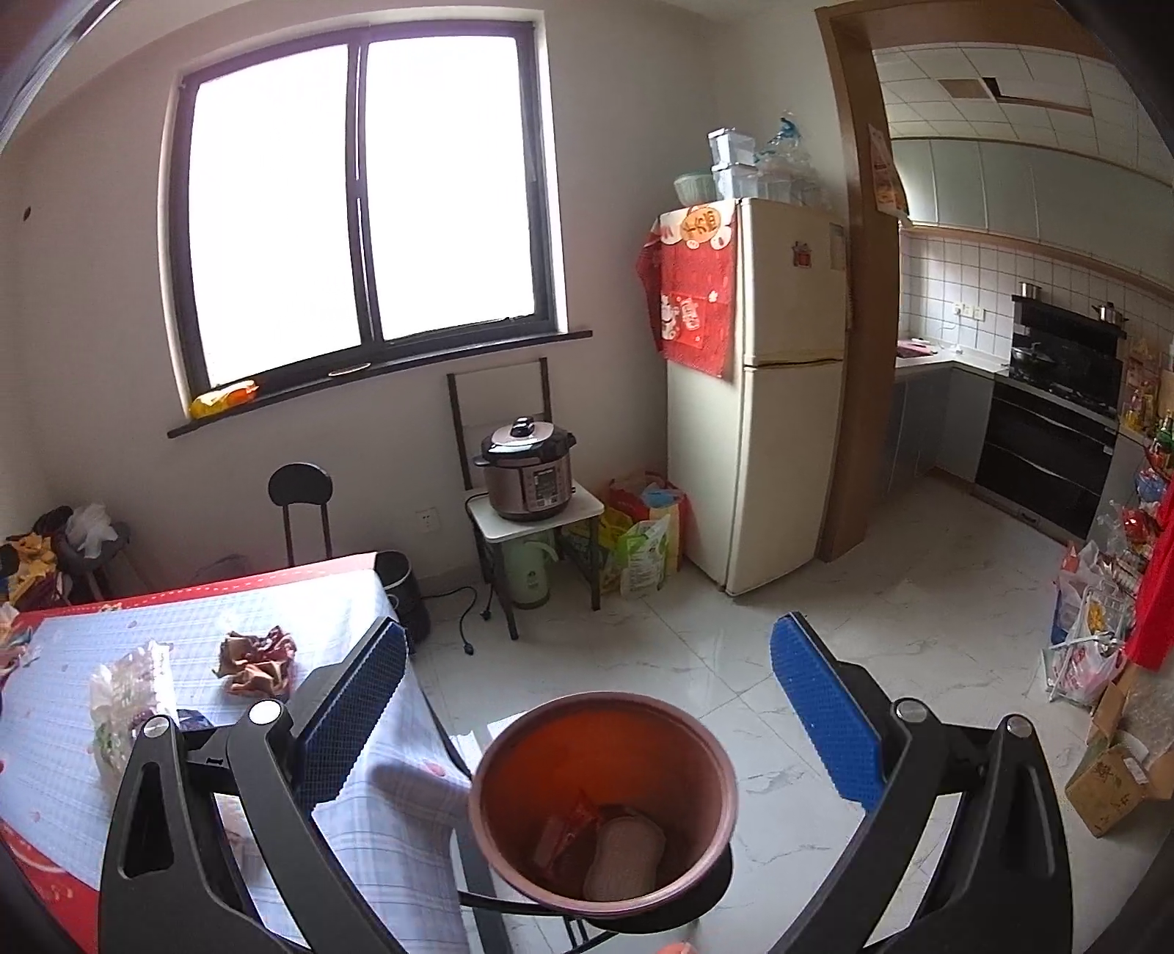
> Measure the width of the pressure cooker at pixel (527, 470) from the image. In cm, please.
Just about 26.5 cm.
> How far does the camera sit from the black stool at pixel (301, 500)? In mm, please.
Maybe 1074 mm.
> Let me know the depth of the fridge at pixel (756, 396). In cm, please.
The depth is 124.8 cm.
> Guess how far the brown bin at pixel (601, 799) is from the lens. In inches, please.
That's 20.0 in.
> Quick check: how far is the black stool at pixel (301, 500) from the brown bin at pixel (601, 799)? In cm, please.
Close to 105.8 cm.
